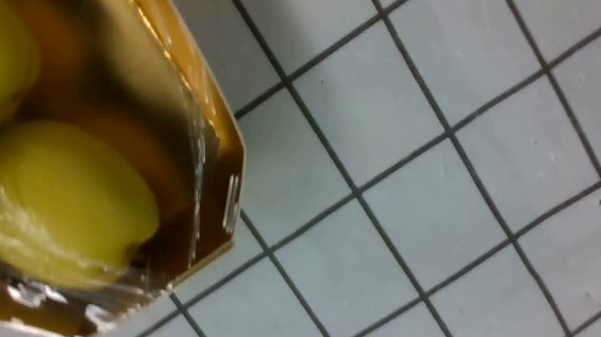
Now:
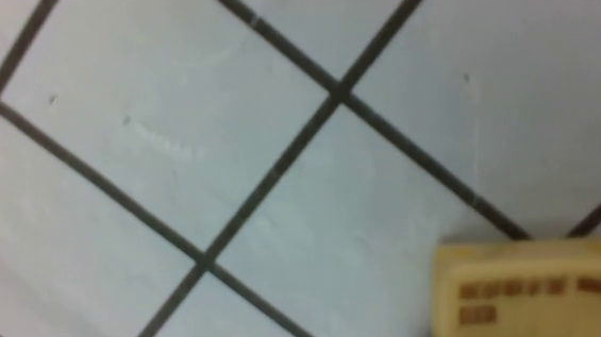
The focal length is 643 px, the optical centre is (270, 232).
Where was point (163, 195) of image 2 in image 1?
out of view
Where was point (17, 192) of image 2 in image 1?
out of view
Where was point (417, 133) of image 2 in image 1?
out of view
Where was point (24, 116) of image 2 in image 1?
out of view
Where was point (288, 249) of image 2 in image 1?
out of view
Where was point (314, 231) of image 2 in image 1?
out of view
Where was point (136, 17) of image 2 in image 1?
out of view
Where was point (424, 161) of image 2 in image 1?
out of view
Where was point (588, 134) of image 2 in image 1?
out of view
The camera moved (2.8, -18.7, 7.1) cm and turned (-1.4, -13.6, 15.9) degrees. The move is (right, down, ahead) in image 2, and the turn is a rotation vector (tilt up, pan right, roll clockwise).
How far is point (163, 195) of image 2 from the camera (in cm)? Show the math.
Match in image 1: out of view, so can't triangulate
Depth ≈ 12.0 cm
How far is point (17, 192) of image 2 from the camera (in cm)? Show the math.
Match in image 1: out of view, so can't triangulate
Depth ≈ 12.3 cm
